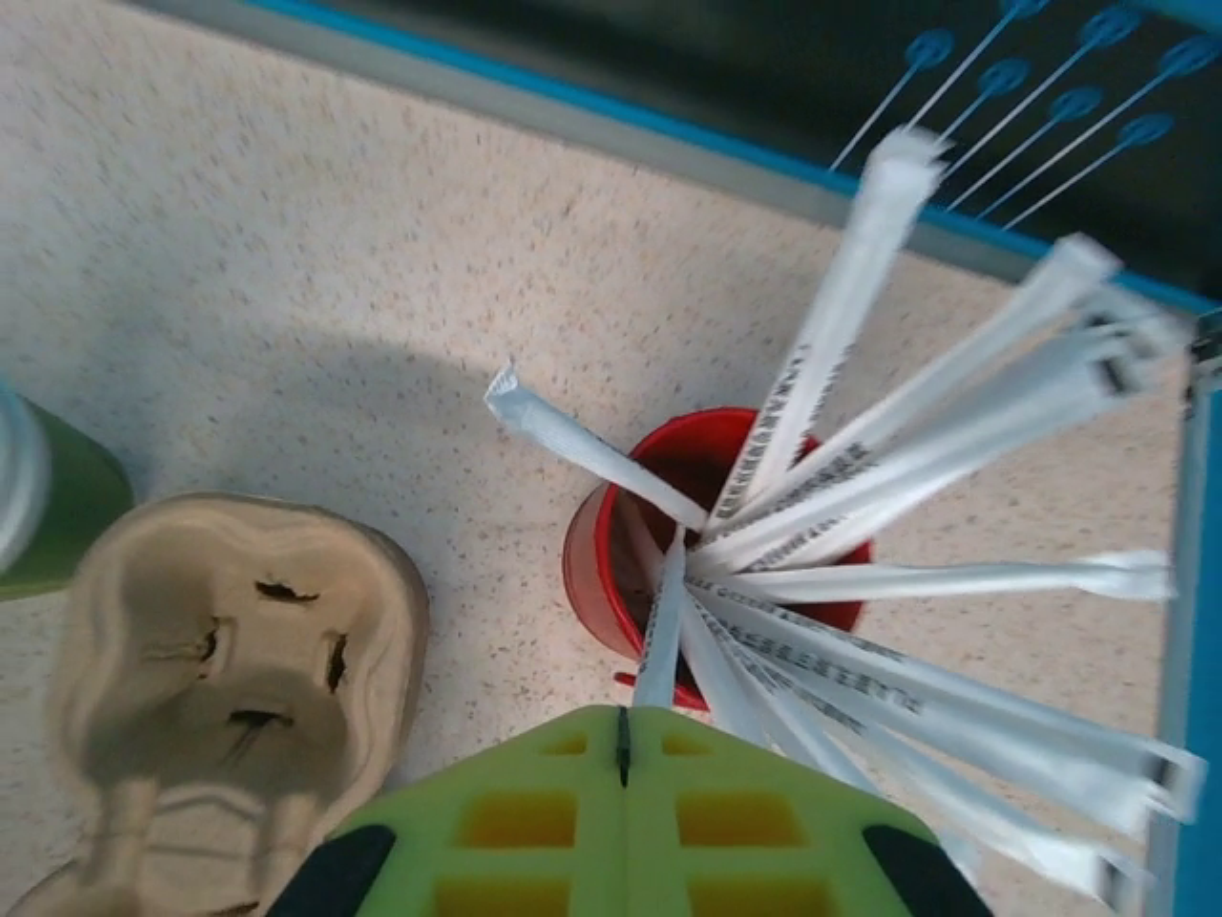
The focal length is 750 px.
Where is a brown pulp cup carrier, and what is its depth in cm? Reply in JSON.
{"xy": [235, 682], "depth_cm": 26.9}
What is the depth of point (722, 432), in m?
0.27
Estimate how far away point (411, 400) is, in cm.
35.0
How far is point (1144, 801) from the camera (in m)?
0.17
